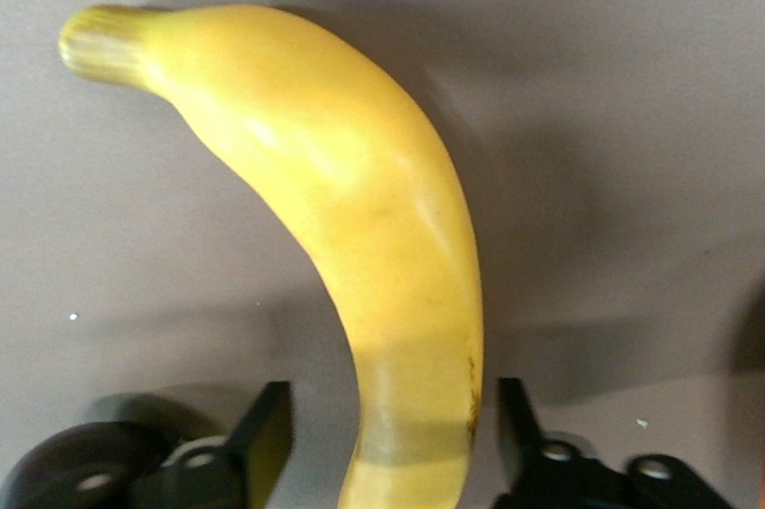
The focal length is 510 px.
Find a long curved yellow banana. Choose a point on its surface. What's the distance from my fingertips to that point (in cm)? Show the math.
Where the fingertips would meet: at (395, 403), depth ~ 16.4 cm
Long curved yellow banana: at (315, 127), depth ~ 10.2 cm
Forward = object depth - fingertip depth = 10.2 - 16.4 = -6.2 cm
Right of the fingertips ~ -1.2 cm
Down from the fingertips ~ -7.8 cm
Distance = sqrt(forward**2 + right**2 + down**2) = sqrt((-6.2)**2 + (-1.2)**2 + (-7.8)**2) = 10.0 cm
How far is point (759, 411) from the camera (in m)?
0.160
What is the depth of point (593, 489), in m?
0.104
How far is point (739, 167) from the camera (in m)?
0.127
